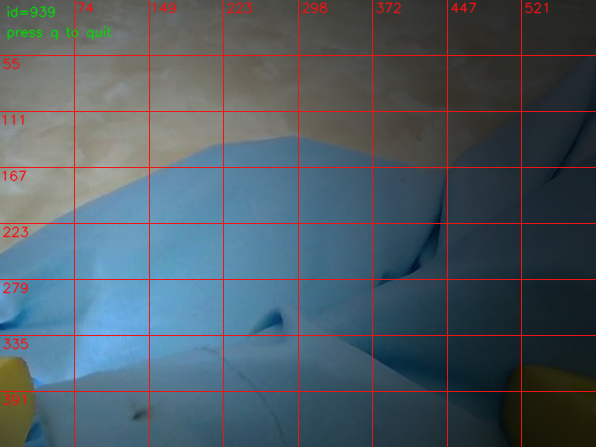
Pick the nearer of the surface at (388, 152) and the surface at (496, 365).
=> The surface at (496, 365) is closer.
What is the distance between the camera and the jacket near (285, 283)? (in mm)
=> Maybe 165 mm.
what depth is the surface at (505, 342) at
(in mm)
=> The camera is 95 mm from the surface at (505, 342).
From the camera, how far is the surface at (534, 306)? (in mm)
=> Its depth is about 93 mm.
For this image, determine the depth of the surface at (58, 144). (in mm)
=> That's 213 mm.
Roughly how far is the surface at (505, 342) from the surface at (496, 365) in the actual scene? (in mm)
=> Close to 5 mm.
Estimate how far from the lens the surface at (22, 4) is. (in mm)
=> Approximately 289 mm.
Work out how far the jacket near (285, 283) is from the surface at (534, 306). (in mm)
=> Estimated: 88 mm.
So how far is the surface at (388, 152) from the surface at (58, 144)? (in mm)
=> 158 mm
